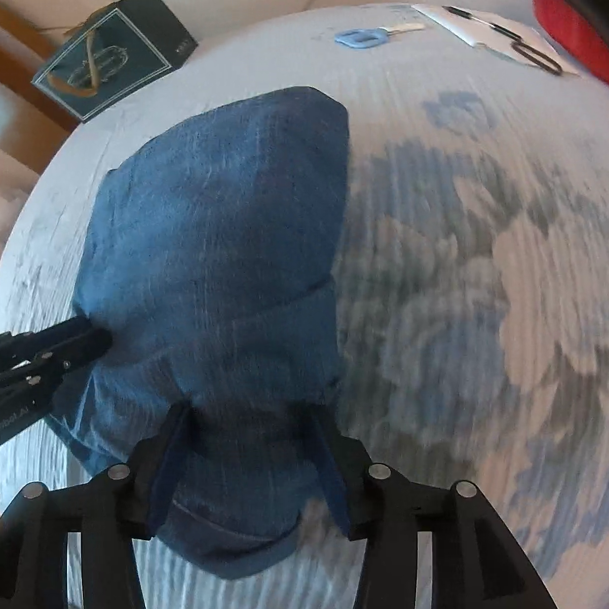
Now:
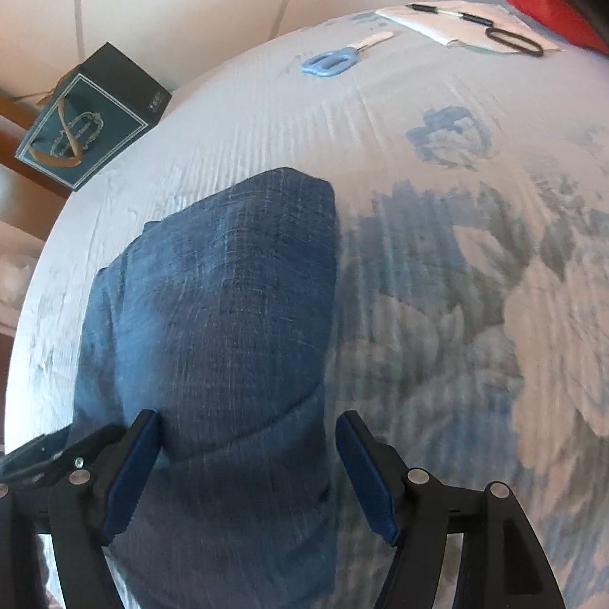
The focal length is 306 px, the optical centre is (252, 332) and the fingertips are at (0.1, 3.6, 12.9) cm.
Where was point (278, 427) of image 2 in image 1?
[301, 302]
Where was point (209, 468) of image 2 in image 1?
[237, 334]
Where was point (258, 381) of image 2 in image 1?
[287, 256]
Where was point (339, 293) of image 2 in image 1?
[347, 212]
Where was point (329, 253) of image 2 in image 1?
[345, 173]
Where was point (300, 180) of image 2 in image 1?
[325, 101]
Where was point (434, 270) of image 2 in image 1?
[434, 205]
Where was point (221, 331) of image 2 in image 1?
[254, 208]
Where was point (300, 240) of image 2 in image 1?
[324, 149]
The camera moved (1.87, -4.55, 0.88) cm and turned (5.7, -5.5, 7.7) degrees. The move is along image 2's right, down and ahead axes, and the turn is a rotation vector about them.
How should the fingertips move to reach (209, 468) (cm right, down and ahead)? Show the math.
Same point in image 1: (237, 334)
Lens distortion: too large to triangulate
Depth: about 10.7 cm
Right of the camera: about -1.6 cm
Down from the camera: about 5.2 cm
From the fingertips = (right, down, depth) - fingertips = (-1.6, 5.2, 10.7) - (0.1, 3.6, 12.9) = (-1.7, 1.6, -2.2) cm
Between the fingers? maybe
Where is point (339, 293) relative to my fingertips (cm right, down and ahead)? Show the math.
Same point in image 1: (347, 212)
Lens distortion: too large to triangulate
Depth: about 17.0 cm
Right of the camera: about 5.0 cm
Down from the camera: about -2.2 cm
From the fingertips = (right, down, depth) - fingertips = (5.0, -2.2, 17.0) - (0.1, 3.6, 12.9) = (4.9, -5.8, 4.1) cm
Between the fingers? no
